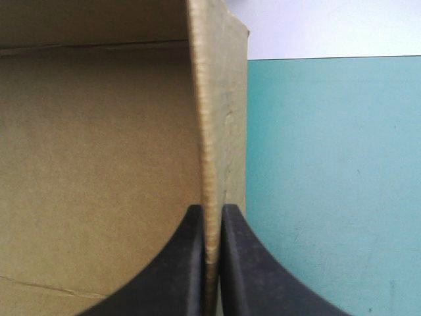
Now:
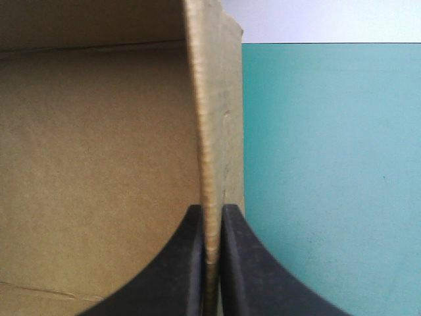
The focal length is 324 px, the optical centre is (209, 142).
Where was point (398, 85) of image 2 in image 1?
[370, 93]
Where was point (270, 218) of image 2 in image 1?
[264, 211]
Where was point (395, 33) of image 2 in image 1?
[366, 48]
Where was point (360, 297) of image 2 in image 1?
[344, 274]
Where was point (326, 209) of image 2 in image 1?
[312, 201]
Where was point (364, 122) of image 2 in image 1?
[342, 125]
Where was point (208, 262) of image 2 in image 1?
on the gripper
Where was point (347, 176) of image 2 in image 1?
[329, 171]
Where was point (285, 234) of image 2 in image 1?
[277, 224]
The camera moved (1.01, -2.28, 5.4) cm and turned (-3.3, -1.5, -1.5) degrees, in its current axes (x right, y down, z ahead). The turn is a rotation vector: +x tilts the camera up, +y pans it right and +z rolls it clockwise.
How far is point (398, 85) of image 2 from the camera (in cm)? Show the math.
Same point in image 1: (370, 93)
Lens distortion: small
Corrected for the turn = (370, 93) rotated by (3.3, 1.5, 1.5) degrees = (384, 77)
Disparity in x = 384 − 398 = -14 px
Pixels from centre = 384 − 209 = 175 px
Depth = (focal length × move right − pixels from centre × move ahead) ÷ disparity = (324 × 1.01 − 175 × 5.4) ÷ (-14) = (327.24 − 945) ÷ (-14) = -617.76 ÷ (-14) = 44.1 cm
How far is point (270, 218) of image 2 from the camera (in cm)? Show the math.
Same point in image 1: (264, 211)
Lens distortion: small
Corrected for the turn = (264, 211) rotated by (3.3, 1.5, 1.5) degrees = (271, 193)
Disparity in y = 193 − 218 = -25 px
Pixels from centre = 193 − 142 = 51 px
Depth = (focal length × move down − pixels from centre × move ahead) ÷ disparity = (324 × (-2.28) − 51 × 5.4) ÷ (-25) = (-738.72 − 275.4) ÷ (-25) = -1014.12 ÷ (-25) = 40.6 cm
